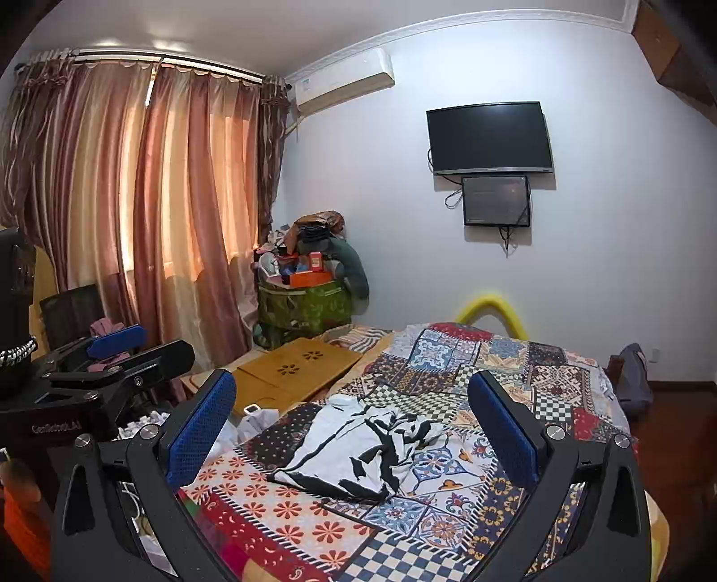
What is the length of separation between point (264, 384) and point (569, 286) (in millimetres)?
1637

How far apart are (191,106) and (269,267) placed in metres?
1.426

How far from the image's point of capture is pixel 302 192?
86.35 inches

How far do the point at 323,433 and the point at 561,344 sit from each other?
157.0 cm

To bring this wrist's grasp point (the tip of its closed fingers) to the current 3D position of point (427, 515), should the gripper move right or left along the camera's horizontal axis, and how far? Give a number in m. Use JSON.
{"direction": "right", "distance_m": 0.100}

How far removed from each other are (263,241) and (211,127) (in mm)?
1039

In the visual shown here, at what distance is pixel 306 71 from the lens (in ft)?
5.876

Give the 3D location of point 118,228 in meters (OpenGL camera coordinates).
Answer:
(-1.380, 0.412, -1.202)

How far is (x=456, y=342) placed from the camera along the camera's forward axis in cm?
90.6

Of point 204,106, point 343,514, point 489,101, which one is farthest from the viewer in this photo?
point 204,106

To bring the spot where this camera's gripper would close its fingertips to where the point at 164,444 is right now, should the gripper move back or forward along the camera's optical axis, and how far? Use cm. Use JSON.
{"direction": "back", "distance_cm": 7.3}

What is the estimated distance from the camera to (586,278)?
45.41 inches

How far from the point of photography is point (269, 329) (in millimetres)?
2043

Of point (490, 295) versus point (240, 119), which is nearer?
point (490, 295)

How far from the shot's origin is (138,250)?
4.336 feet

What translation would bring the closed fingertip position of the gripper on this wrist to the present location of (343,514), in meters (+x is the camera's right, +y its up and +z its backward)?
(-0.007, -0.247, -0.151)

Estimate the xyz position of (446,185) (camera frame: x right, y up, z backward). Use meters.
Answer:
(0.603, 0.692, -1.535)

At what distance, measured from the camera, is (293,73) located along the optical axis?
6.136 ft

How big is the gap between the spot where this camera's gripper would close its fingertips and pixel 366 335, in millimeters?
1161

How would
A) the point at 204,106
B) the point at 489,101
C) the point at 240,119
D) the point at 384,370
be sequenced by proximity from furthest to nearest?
the point at 240,119 → the point at 204,106 → the point at 489,101 → the point at 384,370

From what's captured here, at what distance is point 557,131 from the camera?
1.030 meters

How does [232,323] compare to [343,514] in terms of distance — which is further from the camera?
[232,323]

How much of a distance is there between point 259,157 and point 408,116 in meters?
1.230

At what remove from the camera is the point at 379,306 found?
1.997 meters

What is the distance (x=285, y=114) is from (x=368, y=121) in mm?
856

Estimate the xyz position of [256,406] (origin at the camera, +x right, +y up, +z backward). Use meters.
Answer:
(-0.259, -0.306, -0.708)

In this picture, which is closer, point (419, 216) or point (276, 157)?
point (419, 216)
